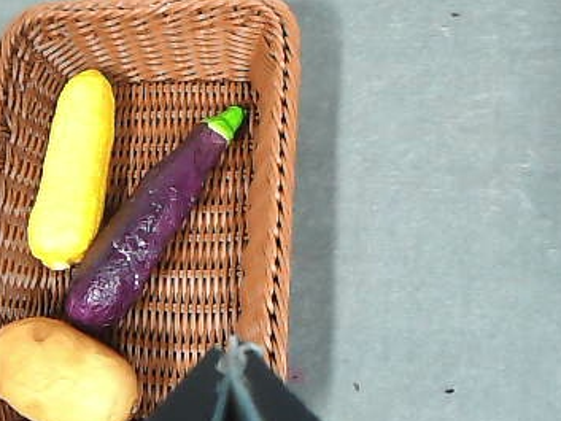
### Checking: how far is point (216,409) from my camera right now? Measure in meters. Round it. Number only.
0.10

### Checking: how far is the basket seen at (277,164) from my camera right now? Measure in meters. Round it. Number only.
0.41

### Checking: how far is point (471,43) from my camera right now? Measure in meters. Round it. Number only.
0.48

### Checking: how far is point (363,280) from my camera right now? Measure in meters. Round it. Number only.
0.45

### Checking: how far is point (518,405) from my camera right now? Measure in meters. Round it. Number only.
0.42

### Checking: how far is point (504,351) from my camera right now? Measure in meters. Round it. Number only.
0.43

